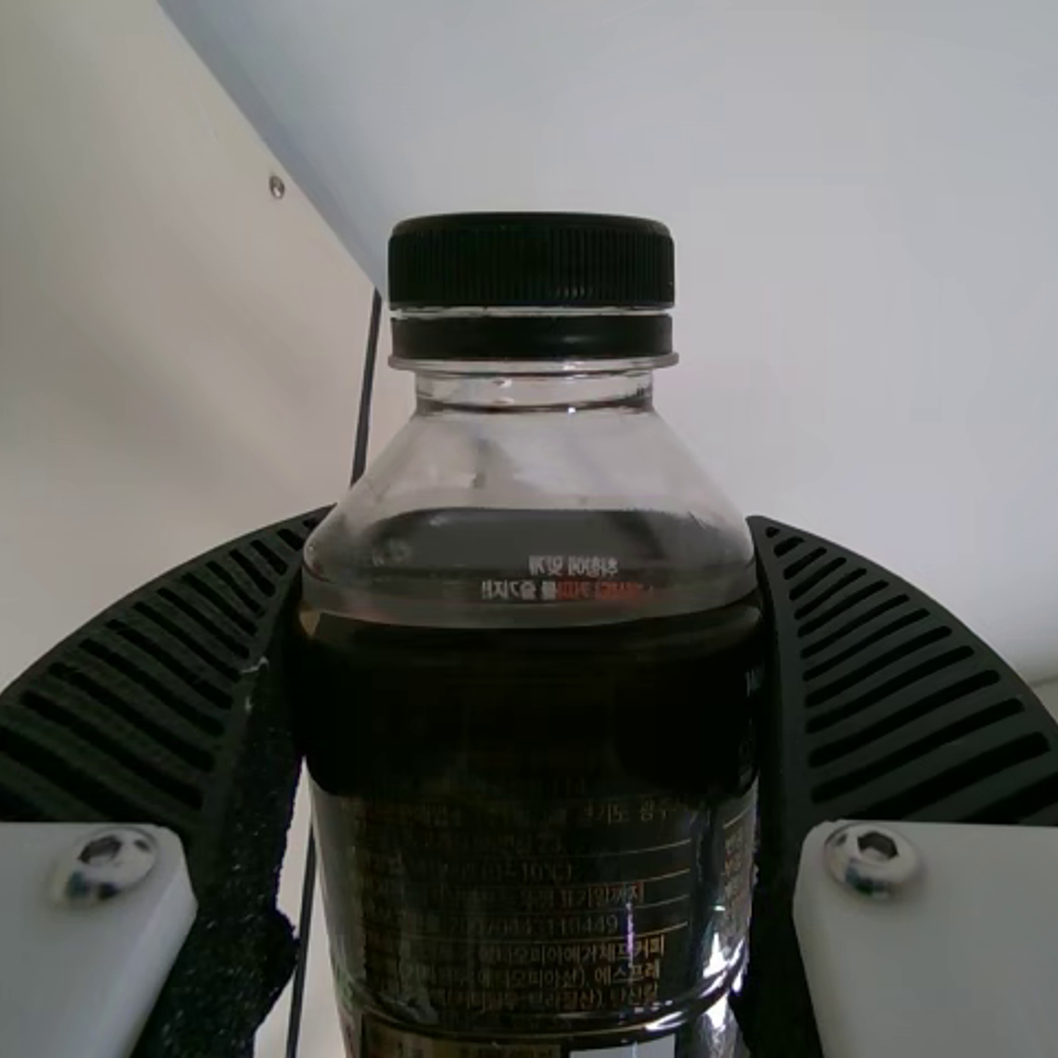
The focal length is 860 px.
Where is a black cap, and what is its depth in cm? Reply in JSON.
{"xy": [455, 258], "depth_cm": 10.0}
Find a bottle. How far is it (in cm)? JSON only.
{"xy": [527, 671], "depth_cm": 9.1}
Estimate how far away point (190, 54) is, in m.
0.500
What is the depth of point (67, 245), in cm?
40.4
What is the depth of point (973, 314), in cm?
69.0
